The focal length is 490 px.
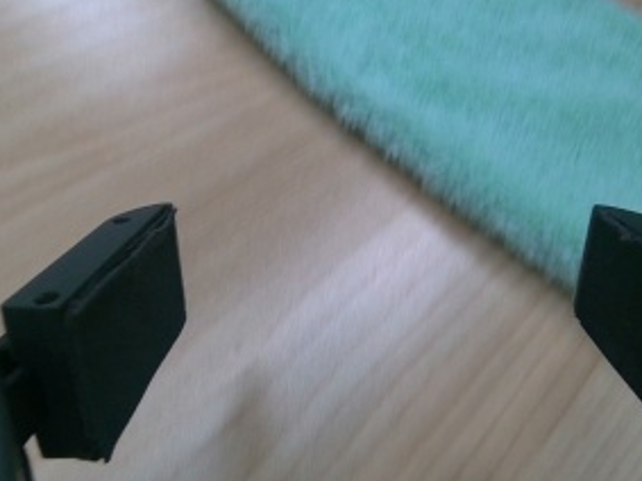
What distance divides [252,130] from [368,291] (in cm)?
7.6

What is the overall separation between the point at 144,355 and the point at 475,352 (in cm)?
9.6

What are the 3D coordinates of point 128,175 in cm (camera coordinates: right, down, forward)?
(-6.6, -2.2, 17.4)

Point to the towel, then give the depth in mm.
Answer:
(597,114), 182 mm

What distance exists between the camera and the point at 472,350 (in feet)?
0.467

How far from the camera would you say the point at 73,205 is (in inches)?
6.64

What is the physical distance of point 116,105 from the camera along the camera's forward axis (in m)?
0.190

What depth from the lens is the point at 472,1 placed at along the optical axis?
0.217 metres

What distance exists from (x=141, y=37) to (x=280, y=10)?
0.192 feet

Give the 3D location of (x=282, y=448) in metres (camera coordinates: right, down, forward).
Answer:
(-0.010, 0.055, 0.131)

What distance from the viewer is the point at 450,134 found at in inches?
7.10

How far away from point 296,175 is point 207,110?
1.80 inches

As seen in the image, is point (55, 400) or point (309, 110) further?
point (309, 110)

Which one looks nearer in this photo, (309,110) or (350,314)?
(350,314)

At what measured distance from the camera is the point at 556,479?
126mm

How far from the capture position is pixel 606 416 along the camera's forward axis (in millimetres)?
133

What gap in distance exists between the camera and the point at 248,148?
179 millimetres
